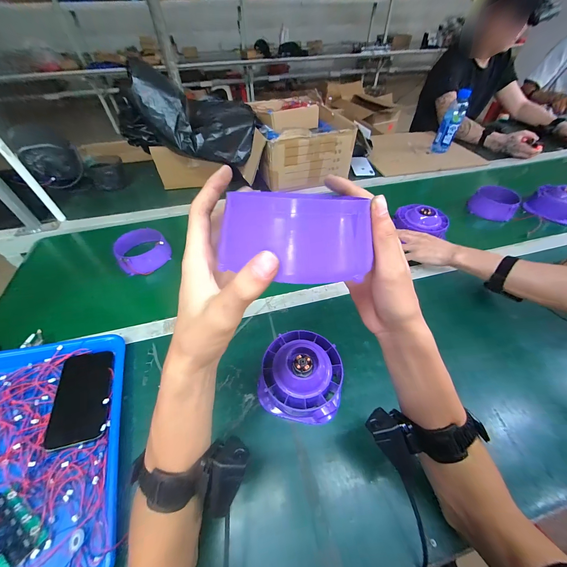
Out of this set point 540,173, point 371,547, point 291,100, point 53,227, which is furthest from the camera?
point 540,173

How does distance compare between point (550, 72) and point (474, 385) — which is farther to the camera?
point (550, 72)

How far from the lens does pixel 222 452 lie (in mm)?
231

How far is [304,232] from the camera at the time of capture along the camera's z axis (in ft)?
0.560

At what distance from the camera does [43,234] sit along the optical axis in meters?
0.716

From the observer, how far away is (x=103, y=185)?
32.76 inches

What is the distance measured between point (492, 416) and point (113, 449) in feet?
1.892

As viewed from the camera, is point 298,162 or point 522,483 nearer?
point 522,483

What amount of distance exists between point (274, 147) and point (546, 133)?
1.310 m

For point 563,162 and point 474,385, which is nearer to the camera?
point 474,385

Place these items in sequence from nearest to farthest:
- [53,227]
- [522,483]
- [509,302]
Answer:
[522,483] < [509,302] < [53,227]

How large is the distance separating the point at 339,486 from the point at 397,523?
77 mm

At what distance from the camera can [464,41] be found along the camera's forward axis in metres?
1.127

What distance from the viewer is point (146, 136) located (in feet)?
2.313

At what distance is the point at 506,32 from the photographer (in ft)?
3.344

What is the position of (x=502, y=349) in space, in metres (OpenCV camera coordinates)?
(0.405, 0.122, 0.444)

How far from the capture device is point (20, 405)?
0.361 m

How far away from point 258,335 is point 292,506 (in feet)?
0.838

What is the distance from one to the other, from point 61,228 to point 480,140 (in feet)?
5.289

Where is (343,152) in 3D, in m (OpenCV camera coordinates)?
(0.196, -0.429, 0.786)

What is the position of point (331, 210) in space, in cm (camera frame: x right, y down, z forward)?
(3.4, -5.2, 16.9)

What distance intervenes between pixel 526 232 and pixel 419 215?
31.8 centimetres

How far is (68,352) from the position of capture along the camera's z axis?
417 mm
